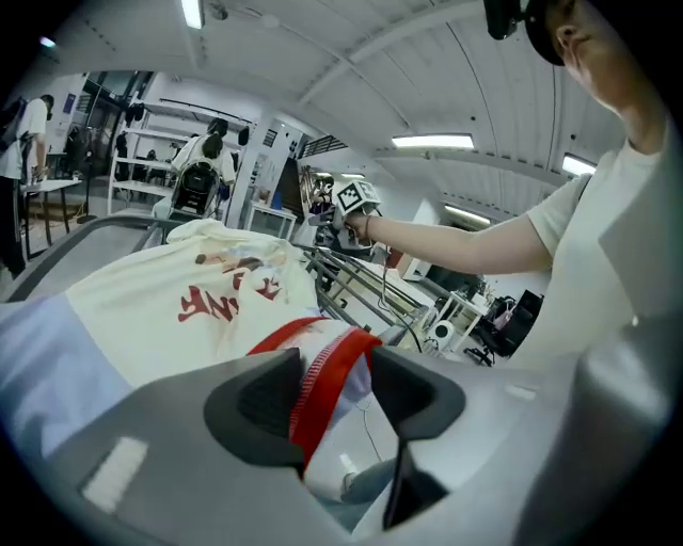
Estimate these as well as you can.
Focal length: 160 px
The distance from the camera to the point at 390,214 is 4.4 m.
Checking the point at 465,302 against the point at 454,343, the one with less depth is the point at 465,302.
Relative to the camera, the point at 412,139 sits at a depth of 1.7 m.
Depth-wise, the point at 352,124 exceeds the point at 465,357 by 0.6 m.
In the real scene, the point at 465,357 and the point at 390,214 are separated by 3.9 m, point to point.
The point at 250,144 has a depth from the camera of 2.2 m.
